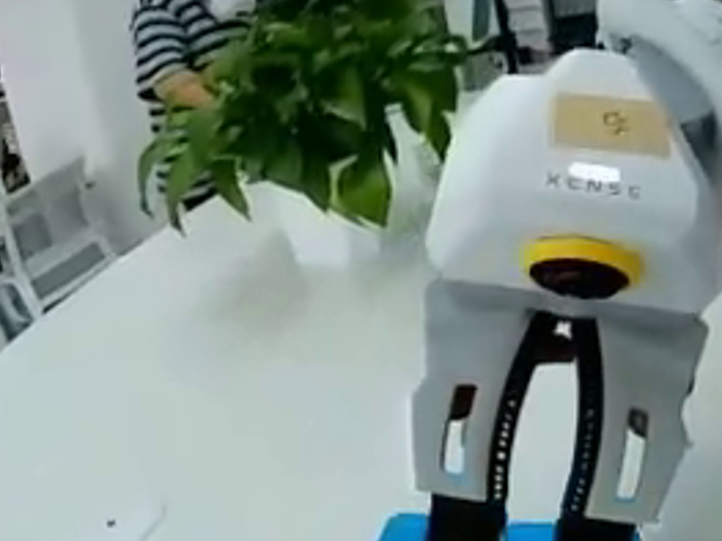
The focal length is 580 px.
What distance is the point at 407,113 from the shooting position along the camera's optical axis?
61.4cm

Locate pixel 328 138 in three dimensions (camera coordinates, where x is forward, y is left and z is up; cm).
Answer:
(59.9, 3.8, 13.7)

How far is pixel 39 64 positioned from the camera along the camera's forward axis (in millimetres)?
2736

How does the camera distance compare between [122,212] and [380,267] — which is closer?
[380,267]

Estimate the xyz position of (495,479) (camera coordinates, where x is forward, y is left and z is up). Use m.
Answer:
(0.158, -0.037, -0.061)

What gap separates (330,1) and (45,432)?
1.877ft

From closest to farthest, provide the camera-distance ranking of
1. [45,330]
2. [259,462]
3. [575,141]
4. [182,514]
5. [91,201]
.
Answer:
[575,141] < [182,514] < [259,462] < [45,330] < [91,201]

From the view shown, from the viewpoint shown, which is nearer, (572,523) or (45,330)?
(572,523)

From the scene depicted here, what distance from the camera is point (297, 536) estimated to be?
1.113 ft

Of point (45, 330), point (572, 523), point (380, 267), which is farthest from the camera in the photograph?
point (45, 330)

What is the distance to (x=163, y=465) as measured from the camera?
0.446 metres

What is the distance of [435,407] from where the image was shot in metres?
0.167

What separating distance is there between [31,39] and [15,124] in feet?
1.833

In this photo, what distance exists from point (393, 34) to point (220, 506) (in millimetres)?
491

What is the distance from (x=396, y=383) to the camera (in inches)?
18.22

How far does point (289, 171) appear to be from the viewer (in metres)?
0.572

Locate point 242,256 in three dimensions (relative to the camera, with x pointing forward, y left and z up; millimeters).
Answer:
(868, 180, 22)

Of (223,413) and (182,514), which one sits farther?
(223,413)

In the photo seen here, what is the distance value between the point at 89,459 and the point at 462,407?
0.449 meters

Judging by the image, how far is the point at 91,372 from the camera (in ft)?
2.143

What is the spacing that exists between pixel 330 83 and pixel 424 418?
1.469 ft

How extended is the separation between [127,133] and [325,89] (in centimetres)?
260.8

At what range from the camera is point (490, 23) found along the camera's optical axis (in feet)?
6.038
